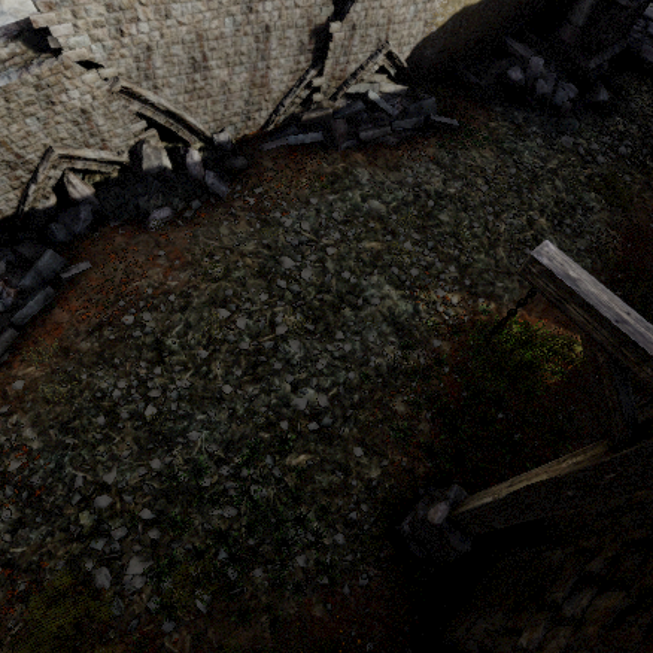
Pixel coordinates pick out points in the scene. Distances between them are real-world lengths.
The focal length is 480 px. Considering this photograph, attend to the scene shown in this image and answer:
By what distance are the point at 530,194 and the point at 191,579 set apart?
894cm

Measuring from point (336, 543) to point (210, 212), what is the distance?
5.63 meters

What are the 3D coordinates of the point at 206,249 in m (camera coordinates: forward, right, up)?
(7.96, -1.94, 1.27)

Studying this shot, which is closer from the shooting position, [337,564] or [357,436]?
[337,564]

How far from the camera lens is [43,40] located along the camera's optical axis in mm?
6679

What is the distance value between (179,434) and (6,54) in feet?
18.3

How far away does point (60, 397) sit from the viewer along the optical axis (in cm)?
652

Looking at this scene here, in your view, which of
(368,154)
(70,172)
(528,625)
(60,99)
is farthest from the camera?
(368,154)

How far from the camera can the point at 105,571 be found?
227 inches

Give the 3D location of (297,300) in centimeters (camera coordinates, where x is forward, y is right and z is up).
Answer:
(774, -44, 42)

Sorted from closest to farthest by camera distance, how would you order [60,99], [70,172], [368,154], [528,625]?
[528,625]
[60,99]
[70,172]
[368,154]

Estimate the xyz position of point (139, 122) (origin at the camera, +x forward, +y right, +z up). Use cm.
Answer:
(792, -302, 333)

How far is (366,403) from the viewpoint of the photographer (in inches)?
280

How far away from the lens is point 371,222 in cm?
862

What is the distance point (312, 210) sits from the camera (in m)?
8.58

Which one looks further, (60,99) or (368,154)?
(368,154)

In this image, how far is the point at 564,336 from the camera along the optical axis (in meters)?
8.04

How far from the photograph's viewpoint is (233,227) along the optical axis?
8.22 meters

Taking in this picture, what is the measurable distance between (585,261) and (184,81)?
25.9 feet

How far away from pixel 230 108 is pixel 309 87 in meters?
1.66

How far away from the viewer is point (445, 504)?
213 inches

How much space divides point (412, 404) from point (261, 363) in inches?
92.4
